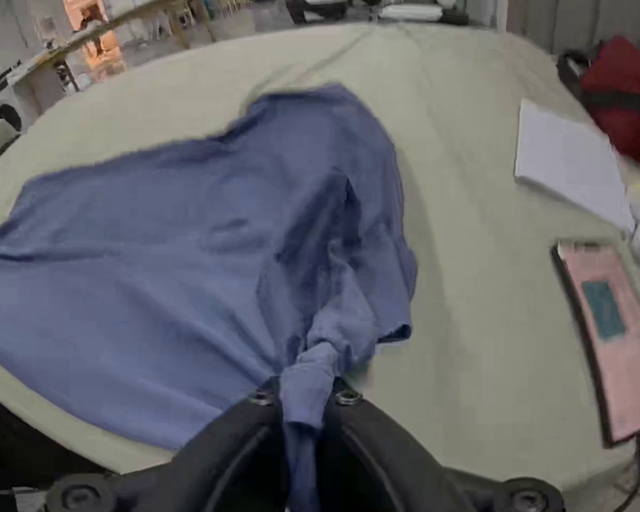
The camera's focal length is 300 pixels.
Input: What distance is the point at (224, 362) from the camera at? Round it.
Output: 15 centimeters.
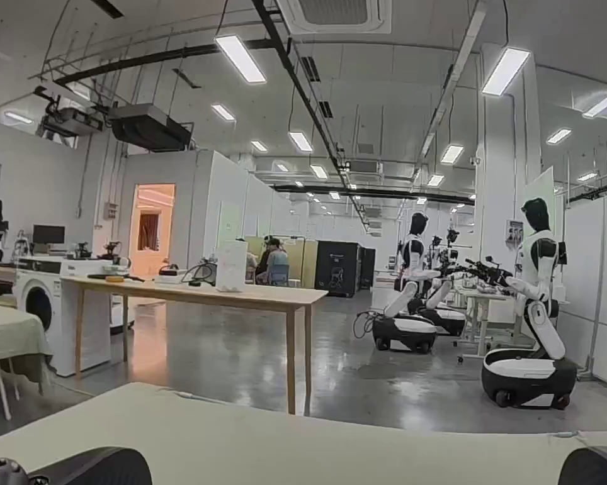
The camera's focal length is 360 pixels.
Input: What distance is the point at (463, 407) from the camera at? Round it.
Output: 215 centimeters.
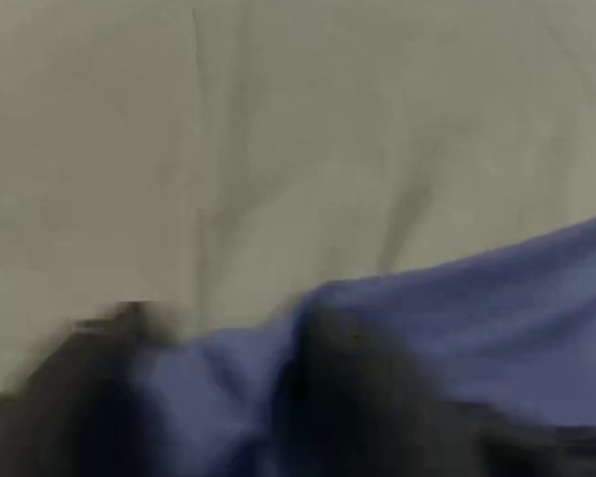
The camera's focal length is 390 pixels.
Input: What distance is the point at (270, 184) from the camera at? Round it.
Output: 14 centimeters.
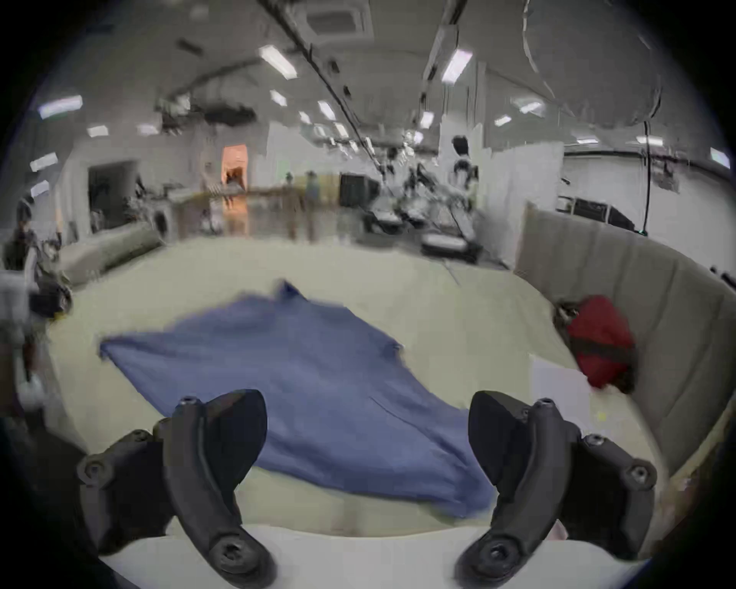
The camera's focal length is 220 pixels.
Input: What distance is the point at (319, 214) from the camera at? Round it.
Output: 617 centimeters.
